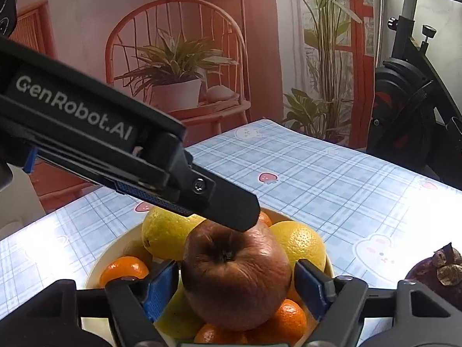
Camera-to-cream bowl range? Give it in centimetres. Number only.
22.4
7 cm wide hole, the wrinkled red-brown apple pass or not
Yep.
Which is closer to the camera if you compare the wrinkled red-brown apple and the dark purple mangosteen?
wrinkled red-brown apple
